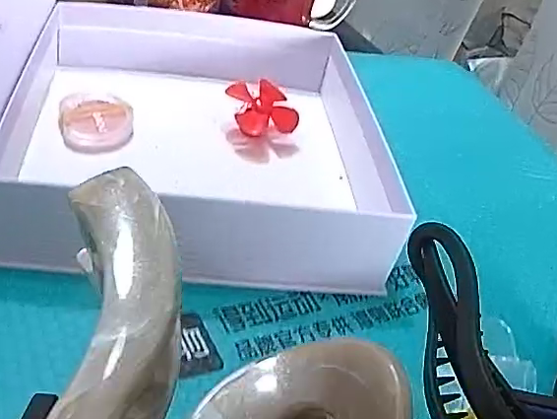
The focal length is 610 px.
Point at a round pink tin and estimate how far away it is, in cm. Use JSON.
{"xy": [97, 117], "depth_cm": 39.4}
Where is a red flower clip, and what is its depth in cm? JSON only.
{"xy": [263, 109], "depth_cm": 40.3}
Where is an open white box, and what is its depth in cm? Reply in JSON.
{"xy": [199, 226], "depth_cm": 29.6}
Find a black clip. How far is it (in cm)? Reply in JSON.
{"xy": [455, 334], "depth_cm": 15.5}
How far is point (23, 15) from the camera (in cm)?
37.9
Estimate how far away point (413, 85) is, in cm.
51.7
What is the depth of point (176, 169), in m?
0.39
